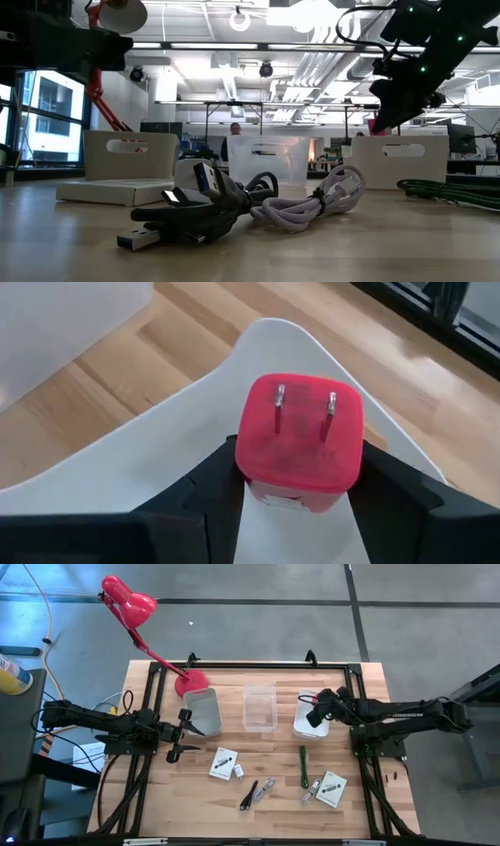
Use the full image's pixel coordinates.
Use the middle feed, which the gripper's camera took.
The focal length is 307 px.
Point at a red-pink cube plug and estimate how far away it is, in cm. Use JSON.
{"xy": [300, 437], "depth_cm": 7.7}
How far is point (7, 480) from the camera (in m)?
0.178
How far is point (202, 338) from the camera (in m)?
0.246
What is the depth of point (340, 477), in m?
0.073
